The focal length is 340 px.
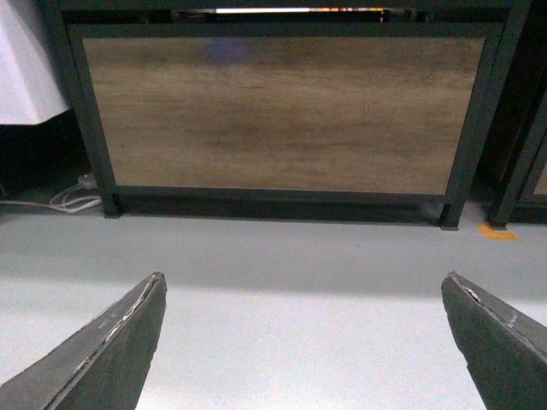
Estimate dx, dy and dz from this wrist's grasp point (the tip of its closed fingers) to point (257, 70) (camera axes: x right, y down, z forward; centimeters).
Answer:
(-4.6, -35.4, 70.9)

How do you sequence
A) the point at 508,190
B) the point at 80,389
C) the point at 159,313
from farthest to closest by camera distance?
1. the point at 508,190
2. the point at 159,313
3. the point at 80,389

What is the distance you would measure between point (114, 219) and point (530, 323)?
3.797ft

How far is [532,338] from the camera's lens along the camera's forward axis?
0.232ft

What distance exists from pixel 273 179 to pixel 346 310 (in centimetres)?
40.4

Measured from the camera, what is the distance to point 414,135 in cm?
86.6

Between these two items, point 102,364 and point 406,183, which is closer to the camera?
point 102,364

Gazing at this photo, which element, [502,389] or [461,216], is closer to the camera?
[502,389]

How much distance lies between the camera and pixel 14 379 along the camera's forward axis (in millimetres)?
63

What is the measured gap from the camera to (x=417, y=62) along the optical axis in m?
0.782

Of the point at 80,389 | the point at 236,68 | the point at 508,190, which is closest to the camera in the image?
the point at 80,389

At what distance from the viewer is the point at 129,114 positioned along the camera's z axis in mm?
886

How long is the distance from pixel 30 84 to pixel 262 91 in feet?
1.842

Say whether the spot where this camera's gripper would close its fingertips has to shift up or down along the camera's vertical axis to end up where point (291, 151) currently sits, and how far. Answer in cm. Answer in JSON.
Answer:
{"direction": "up", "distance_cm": 17.7}

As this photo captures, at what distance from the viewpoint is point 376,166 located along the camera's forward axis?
91.8cm

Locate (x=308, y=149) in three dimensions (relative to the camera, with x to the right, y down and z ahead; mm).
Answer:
(91, -160, 904)

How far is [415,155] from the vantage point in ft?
2.931

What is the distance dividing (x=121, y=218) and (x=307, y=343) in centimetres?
72.6

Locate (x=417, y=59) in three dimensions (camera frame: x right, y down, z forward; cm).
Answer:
(33.1, -34.6, 77.8)

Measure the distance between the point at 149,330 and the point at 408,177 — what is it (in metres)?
0.939

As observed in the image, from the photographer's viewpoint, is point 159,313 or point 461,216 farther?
point 461,216

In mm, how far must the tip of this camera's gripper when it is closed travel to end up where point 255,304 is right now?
712

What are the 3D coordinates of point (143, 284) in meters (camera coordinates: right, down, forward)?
(-0.035, 0.020, 0.090)

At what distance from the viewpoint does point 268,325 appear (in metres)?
0.729

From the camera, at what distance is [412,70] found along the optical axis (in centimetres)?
79.0

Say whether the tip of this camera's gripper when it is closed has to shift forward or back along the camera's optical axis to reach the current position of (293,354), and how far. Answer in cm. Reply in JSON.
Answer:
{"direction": "forward", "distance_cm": 56.7}

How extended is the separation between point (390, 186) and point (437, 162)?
134 millimetres
